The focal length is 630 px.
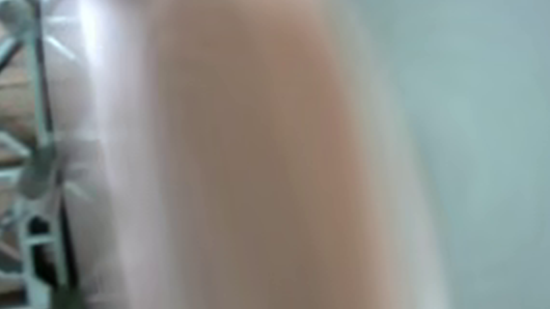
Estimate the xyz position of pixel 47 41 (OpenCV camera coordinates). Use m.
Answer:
(-0.081, -0.040, 0.226)

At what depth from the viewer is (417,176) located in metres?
0.17

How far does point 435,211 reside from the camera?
6.79 inches

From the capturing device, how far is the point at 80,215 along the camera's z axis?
9.28 inches

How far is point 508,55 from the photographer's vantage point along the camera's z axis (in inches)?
5.81

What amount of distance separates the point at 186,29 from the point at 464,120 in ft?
0.24

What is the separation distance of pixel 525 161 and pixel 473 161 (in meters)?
0.01

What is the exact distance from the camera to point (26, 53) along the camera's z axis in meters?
0.23

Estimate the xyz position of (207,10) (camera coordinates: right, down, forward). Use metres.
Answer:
(-0.015, -0.032, 0.144)

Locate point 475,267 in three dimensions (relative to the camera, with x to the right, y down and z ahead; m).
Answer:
(0.054, 0.030, 0.166)

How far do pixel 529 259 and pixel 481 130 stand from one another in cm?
3.4

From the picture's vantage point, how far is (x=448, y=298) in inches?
6.75

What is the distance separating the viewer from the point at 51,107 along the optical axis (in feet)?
0.76

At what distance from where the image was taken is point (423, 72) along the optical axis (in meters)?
0.17

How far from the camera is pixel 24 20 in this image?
0.22 metres
